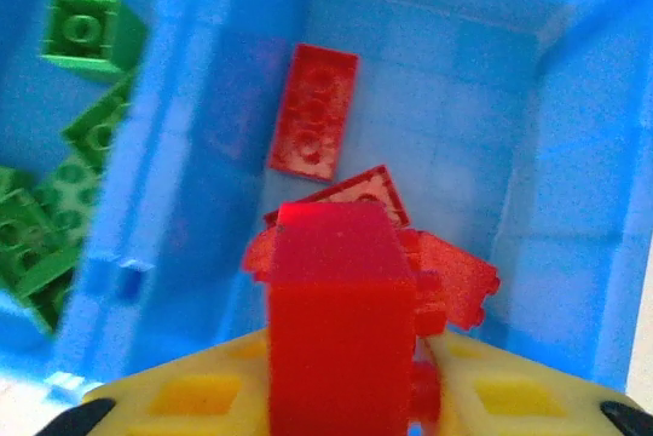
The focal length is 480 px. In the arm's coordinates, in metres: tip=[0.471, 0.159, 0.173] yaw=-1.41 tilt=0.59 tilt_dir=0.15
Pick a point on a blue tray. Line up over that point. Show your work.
Blue tray: pixel (515, 21)
Going straight down, the gripper lands at: (357, 349)
Offset right in the picture ≈ 0.083 m
Offset up in the picture ≈ 0.135 m
Picture right, in the arm's axes = (cos(yaw), sin(yaw)) = (cos(-1.41), sin(-1.41)) = (0.160, -0.987)
Picture up, in the arm's axes = (-sin(yaw), cos(yaw)) = (0.987, 0.160)
Move = offset right × picture right + offset up × picture up = 0.083 × (0.160, -0.987) + 0.135 × (0.987, 0.160) = (0.147, -0.060) m
Target = tip + move = (0.471, 0.159) + (0.147, -0.060) = (0.618, 0.099) m
Distance to move = √(0.147² + (-0.060)²) = 0.159 m
Lined up before moving (within 0.02 m)? 0.159 ≥ 0.02, so no
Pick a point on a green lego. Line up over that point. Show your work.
Green lego: pixel (93, 39)
Going straight down, the gripper lands at: (357, 349)
Offset right in the picture ≈ -0.122 m
Offset up in the picture ≈ 0.113 m
Picture right, in the arm's axes = (cos(yaw), sin(yaw)) = (cos(-1.41), sin(-1.41)) = (0.160, -0.987)
Picture up, in the arm's axes = (-sin(yaw), cos(yaw)) = (0.987, 0.160)
Move = offset right × picture right + offset up × picture up = -0.122 × (0.160, -0.987) + 0.113 × (0.987, 0.160) = (0.092, 0.138) m
Target = tip + move = (0.471, 0.159) + (0.092, 0.138) = (0.563, 0.297) m
Distance to move = √(0.092² + 0.138²) = 0.166 m
Lined up before moving (within 0.02 m)? 0.166 ≥ 0.02, so no
